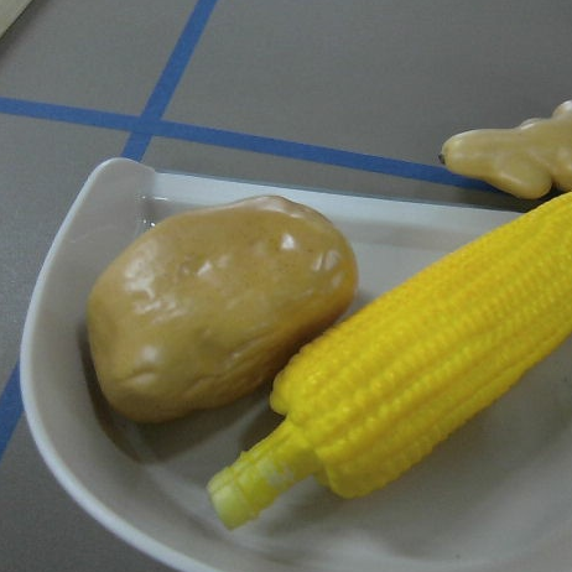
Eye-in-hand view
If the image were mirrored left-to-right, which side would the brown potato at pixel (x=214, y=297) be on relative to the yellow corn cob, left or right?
right
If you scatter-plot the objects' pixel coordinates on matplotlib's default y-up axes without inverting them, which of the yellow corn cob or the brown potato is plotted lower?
the brown potato
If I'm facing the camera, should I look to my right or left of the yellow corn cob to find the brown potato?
right
